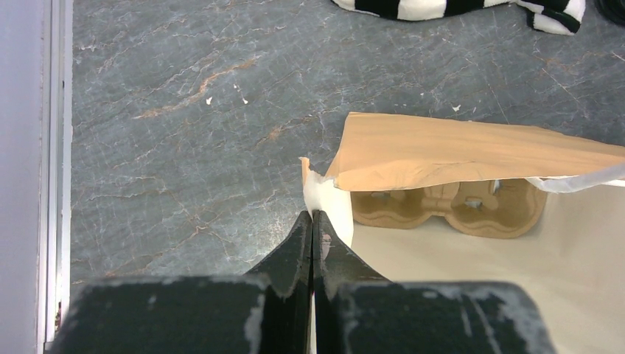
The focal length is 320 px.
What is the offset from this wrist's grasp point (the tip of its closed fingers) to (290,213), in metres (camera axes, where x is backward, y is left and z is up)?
(-0.245, 0.031, -0.025)

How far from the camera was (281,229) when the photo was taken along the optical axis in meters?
0.393

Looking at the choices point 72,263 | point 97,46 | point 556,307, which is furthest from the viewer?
point 97,46

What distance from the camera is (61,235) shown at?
1.314 ft

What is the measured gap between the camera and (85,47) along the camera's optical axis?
0.422m

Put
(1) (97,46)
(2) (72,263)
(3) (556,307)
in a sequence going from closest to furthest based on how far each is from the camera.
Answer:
(3) (556,307), (2) (72,263), (1) (97,46)

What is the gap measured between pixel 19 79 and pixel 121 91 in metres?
0.129

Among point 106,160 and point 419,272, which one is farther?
point 106,160

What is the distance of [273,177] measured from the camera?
39.9cm

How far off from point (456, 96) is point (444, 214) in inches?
6.26

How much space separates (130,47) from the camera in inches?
16.56

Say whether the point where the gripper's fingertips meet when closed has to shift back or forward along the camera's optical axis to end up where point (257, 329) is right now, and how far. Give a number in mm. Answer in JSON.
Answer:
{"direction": "back", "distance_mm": 117}

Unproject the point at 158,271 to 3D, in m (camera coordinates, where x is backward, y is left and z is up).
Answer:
(-0.393, 0.198, -0.115)

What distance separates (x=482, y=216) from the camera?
1.109 feet

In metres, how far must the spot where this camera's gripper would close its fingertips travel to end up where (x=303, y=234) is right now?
0.037

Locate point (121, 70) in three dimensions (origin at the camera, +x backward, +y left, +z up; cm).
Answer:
(-41.8, 25.9, 14.3)

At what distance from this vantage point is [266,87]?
41.0cm

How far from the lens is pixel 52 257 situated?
0.398 metres

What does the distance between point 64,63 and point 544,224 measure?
61.9cm

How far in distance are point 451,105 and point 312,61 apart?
0.186 m

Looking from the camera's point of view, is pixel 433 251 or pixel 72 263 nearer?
pixel 433 251

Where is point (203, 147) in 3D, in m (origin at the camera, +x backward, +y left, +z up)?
(-0.405, 0.145, 0.039)

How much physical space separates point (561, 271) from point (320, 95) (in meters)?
0.325

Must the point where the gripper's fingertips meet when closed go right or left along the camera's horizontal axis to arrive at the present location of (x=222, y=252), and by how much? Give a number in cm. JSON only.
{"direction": "left", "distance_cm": 11.5}

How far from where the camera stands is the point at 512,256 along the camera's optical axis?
333mm

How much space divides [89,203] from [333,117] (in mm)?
330
